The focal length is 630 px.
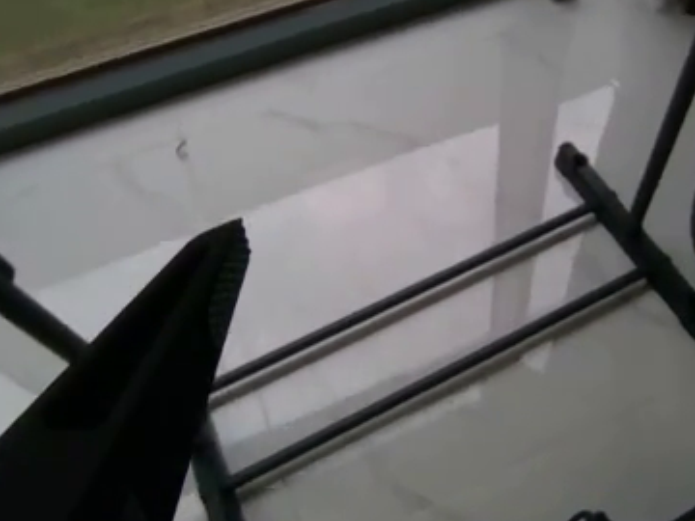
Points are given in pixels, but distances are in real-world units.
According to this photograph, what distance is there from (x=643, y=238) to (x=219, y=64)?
752mm

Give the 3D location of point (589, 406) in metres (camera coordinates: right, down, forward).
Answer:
(0.310, 0.188, 0.773)

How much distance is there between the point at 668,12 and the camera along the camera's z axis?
108.3cm

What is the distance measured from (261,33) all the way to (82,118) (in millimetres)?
331

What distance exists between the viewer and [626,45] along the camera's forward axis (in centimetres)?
105.2

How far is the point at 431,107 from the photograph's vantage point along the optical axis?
3.424 ft

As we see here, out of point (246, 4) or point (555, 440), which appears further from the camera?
point (246, 4)

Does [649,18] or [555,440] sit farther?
[649,18]

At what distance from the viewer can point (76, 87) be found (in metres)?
1.10

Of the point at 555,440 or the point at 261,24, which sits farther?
the point at 261,24

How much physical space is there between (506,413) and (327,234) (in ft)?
1.22

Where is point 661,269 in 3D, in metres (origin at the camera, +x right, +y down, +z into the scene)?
(0.433, 0.012, 0.817)

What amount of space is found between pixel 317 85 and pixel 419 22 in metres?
0.23

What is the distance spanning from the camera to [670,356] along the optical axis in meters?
0.79

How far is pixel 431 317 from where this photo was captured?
2.842ft

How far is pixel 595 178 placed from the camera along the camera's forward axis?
897 mm

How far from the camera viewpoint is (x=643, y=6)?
1.10 meters

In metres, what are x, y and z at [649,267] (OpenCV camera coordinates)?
(0.420, 0.010, 0.826)

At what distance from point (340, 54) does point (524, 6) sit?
1.169ft

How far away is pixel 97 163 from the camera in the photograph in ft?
3.54

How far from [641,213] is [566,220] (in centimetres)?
11.2
